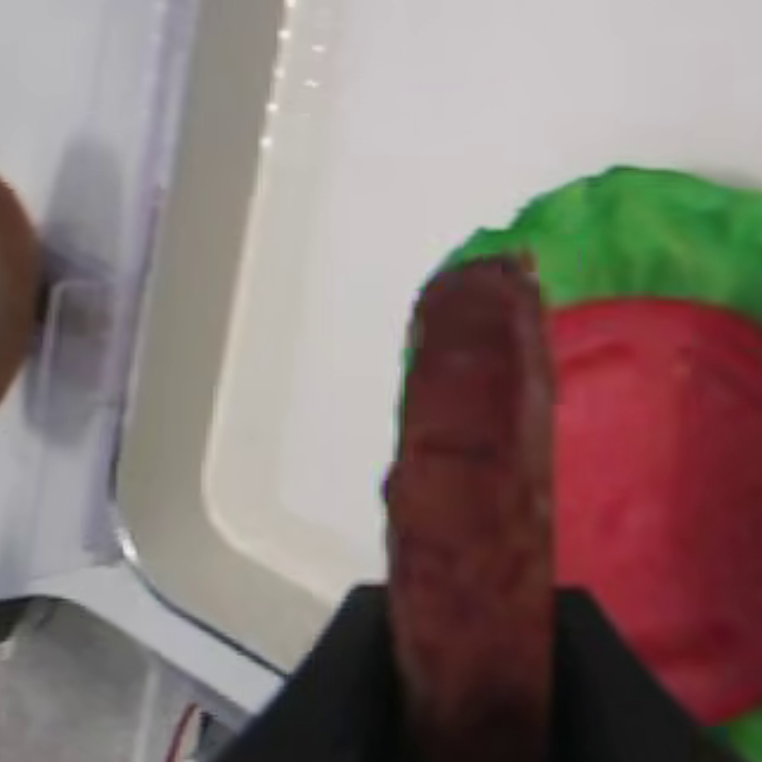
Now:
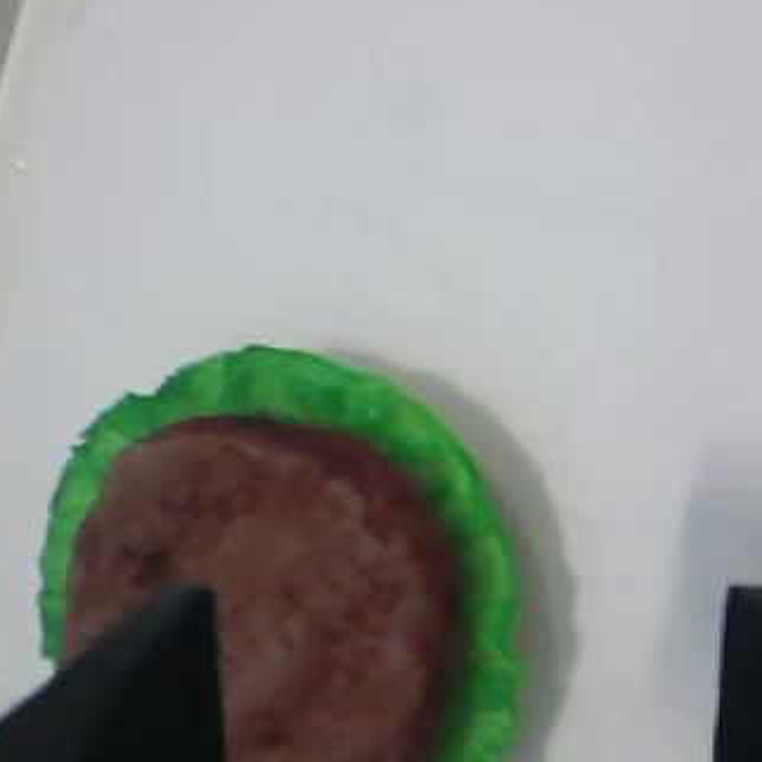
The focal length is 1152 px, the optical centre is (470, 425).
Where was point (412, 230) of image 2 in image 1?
out of view
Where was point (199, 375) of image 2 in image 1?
[556, 204]
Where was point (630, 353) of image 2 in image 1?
out of view
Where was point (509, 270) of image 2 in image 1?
out of view
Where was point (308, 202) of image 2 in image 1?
out of view
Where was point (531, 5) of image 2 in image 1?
out of view
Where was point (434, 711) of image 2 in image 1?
out of view
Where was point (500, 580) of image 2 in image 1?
out of view
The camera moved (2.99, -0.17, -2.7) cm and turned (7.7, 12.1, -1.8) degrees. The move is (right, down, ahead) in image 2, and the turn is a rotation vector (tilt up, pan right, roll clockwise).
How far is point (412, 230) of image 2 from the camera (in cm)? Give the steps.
Same point in image 1: out of view, so can't triangulate
Depth by eye ≈ 26.4 cm
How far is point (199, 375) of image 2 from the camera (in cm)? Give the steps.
Same point in image 1: (556, 204)
Lens distortion: small
With the camera's turn undone = (556, 204) rotated by (-7.7, -12.1, 1.8) degrees = (316, 360)
Disparity in x = 316 − 199 = 117 px
Pixels from centre = 316 − 470 = -154 px
Depth = (focal length × move right − pixels from centre × move ahead) ÷ disparity = (1152 × 2.99 − (-154) × (-2.7)) ÷ 117 = (3444.48 − 415.8) ÷ 117 = 3028.68 ÷ 117 = 25.9 cm
